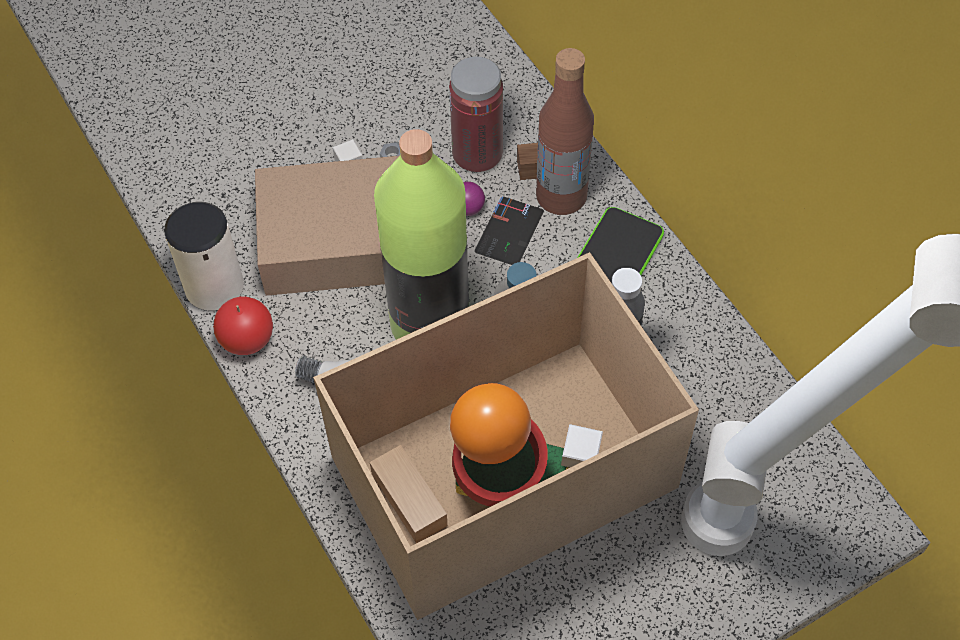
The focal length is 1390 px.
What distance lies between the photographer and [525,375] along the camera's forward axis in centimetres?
149.6

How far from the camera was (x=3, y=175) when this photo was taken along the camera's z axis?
256.6 cm

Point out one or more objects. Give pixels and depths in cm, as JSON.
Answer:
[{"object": "jar", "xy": [476, 114], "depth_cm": 155.0}, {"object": "box", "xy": [319, 225], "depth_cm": 152.9}]

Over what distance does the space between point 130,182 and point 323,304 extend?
29.4 cm

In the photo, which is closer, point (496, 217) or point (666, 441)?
point (666, 441)

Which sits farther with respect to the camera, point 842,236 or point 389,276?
point 842,236

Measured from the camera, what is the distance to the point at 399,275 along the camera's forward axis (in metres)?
1.394

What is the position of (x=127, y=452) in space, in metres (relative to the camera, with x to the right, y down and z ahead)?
(-0.574, 0.216, 2.264)

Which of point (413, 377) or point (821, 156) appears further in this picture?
point (821, 156)

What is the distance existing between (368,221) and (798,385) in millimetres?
565

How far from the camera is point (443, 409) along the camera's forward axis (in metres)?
1.475

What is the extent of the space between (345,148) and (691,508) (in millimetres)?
592

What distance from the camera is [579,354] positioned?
4.951 ft

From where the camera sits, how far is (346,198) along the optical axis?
5.080 feet

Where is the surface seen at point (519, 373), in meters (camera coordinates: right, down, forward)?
(0.043, 0.058, 1.497)

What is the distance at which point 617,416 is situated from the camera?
1469 mm

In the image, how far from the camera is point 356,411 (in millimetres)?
1389

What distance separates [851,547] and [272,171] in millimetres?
745
